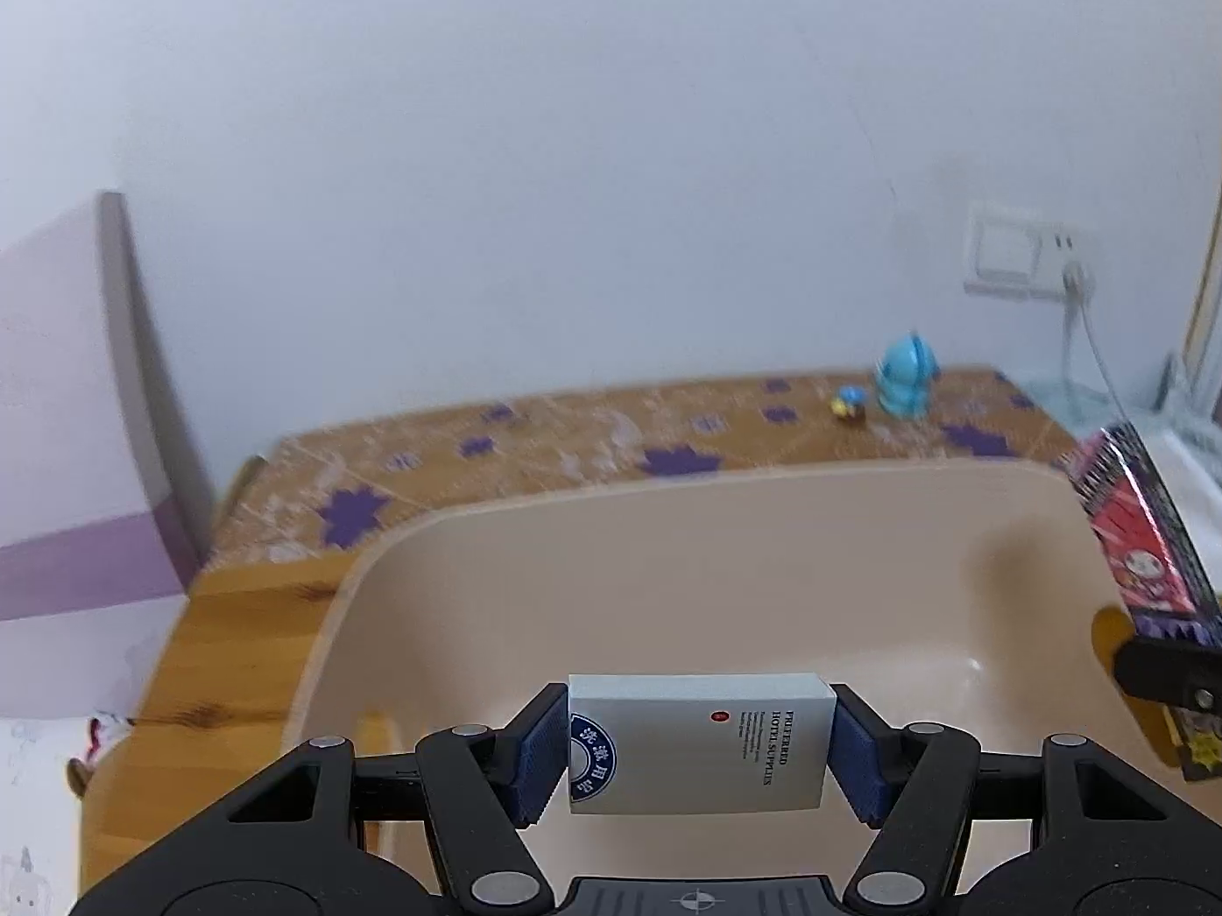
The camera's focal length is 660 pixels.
Estimate depth: the small white box.
119 millimeters

From end to end, how long is the small white box?
50 millimeters

Tell me the distance between the camera and the tiny figurine at <907, 369>.
511 millimeters

